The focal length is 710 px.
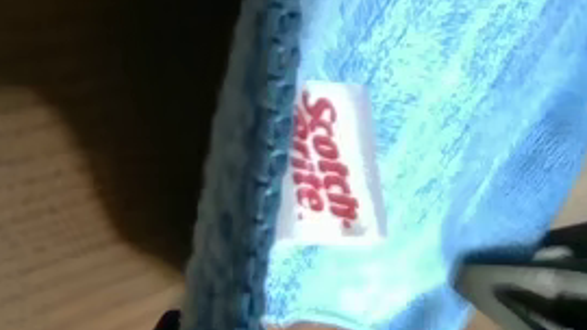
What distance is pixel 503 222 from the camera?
282mm

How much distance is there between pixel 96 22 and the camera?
0.104 m

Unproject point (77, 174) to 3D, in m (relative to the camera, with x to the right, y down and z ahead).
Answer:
(-0.037, 0.002, 0.118)

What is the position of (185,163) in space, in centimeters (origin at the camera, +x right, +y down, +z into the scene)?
(-2.2, 0.0, 14.0)

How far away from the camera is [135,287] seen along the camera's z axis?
150mm

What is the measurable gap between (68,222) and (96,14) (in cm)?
4.0

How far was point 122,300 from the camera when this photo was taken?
149mm

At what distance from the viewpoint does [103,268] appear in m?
0.137

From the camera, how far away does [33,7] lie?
3.68 inches

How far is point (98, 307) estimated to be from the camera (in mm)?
144

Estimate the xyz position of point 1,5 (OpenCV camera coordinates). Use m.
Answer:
(-0.039, -0.021, 0.089)

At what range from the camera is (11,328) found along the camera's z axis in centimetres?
12.7

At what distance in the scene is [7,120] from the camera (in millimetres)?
100
